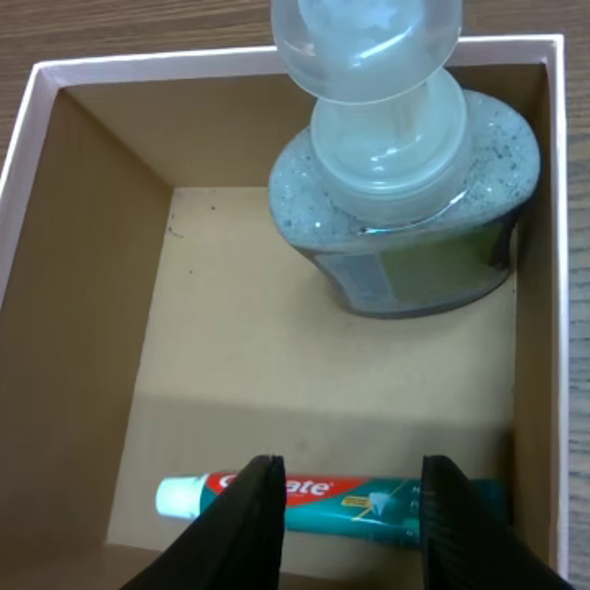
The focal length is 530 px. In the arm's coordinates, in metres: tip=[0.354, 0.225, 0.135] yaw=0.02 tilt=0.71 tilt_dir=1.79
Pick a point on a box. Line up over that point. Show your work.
Box: at (163, 358)
Spot straight below the gripper: (401, 459)
Offset right in the picture ≈ -0.117 m
Offset up in the picture ≈ 0.047 m
Picture right, in the arm's axes = (cos(yaw), sin(yaw)) = (cos(0.02), sin(0.02)) = (1.000, 0.020)
Picture up, in the arm's axes = (-sin(yaw), cos(yaw)) = (-0.020, 1.000)
Move = offset right × picture right + offset up × picture up = -0.117 × (1.000, 0.020) + 0.047 × (-0.020, 1.000) = (-0.118, 0.045) m
Goal = tip + move = (0.354, 0.225) + (-0.118, 0.045) = (0.236, 0.270) m
Distance to move = √((-0.118)² + 0.045²) = 0.126 m
Lined up already (within 0.02 m)? 0.126 ≥ 0.02, so no
